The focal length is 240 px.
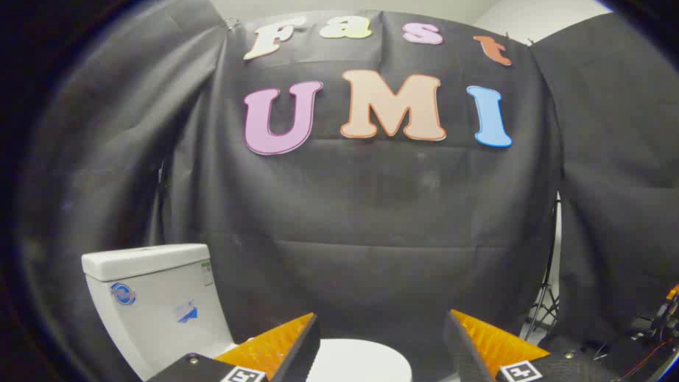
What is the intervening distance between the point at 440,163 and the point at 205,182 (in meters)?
0.86

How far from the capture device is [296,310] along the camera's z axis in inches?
28.70

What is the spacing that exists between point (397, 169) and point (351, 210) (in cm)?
21.3

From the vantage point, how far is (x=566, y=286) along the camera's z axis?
0.61 m

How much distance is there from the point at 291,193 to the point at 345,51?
2.338 ft

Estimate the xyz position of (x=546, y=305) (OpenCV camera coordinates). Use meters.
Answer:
(1.021, 0.631, 0.740)

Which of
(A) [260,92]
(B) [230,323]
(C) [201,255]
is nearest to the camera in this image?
(C) [201,255]

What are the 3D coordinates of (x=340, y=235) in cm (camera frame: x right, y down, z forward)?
(0.2, 15.8, 74.6)

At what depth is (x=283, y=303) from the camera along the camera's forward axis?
740mm

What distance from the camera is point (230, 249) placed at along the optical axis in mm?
797

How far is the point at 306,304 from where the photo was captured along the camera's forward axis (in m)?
0.72

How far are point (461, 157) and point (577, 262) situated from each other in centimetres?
73.5

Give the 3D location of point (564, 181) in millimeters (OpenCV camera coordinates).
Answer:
(926, -97, 691)

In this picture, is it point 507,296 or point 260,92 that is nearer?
point 507,296

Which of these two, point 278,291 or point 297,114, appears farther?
point 297,114

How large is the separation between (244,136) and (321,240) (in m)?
0.54

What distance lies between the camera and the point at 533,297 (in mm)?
634

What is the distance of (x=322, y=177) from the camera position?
2.615ft

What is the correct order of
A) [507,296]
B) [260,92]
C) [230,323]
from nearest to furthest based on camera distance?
[507,296]
[230,323]
[260,92]

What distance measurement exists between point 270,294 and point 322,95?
2.743 feet

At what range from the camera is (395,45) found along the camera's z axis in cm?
85.8

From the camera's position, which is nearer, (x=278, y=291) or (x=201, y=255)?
(x=201, y=255)

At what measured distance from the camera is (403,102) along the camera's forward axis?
31.62 inches
